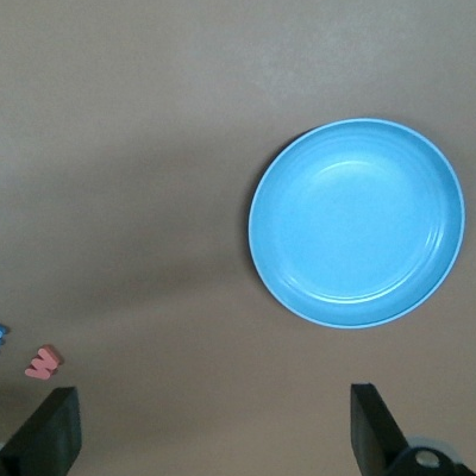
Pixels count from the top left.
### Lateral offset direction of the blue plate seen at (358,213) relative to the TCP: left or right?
Right

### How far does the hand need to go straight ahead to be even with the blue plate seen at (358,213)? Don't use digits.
Twenty-eight centimetres

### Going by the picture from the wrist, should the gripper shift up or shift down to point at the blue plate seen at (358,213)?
Up

